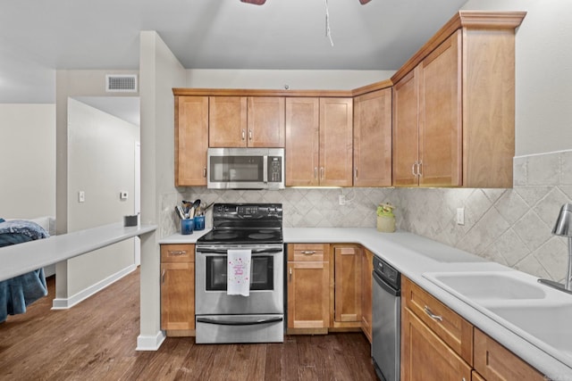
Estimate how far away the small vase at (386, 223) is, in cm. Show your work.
Opposite edges: (376, 223), (395, 223)
Real size ≈ 20.1 cm
Size in pixels = 395 − 376 = 19 px
Focal length ≈ 270 px
Distance = focal length × real size ÷ size in pixels = 270 × 20.1 ÷ 19 = 285.6 cm
